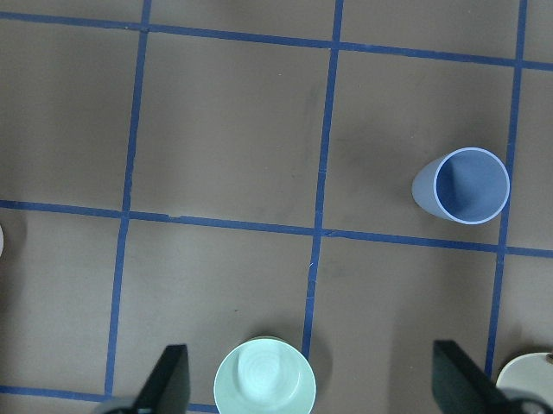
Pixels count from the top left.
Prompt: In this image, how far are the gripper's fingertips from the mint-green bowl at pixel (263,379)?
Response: 15 inches.

